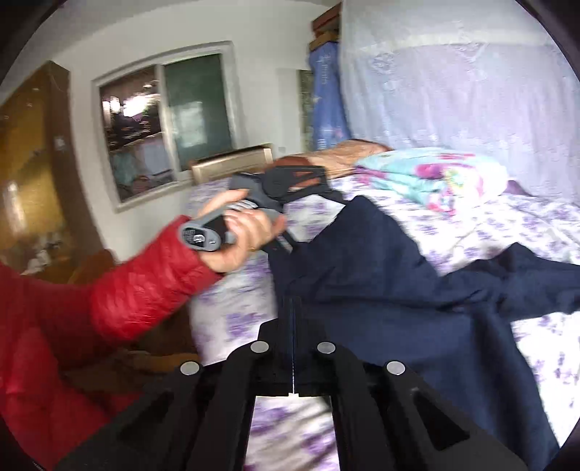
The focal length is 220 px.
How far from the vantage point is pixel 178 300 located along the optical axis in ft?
0.820

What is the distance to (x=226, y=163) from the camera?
1353 millimetres

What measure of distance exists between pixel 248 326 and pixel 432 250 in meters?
0.340

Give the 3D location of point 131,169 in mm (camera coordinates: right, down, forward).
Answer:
(-1199, -587, 1296)

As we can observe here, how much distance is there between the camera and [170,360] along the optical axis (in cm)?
35.4

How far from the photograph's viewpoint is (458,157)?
524 mm

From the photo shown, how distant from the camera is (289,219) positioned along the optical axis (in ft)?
1.747

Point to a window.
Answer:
(167,123)

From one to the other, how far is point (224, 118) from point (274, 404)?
1.689m

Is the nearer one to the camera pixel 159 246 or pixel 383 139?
pixel 159 246

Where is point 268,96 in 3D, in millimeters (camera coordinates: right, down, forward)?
(-167, -1132, 1395)

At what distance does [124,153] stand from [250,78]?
1.087m

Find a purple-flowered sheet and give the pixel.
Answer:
(508, 232)

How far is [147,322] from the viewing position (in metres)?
0.243

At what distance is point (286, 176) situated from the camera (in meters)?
0.278

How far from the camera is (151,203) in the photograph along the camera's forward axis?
1451mm

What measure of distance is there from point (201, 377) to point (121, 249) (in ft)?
6.424

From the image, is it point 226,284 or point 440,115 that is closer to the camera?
point 226,284

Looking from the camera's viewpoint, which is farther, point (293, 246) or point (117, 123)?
point (117, 123)
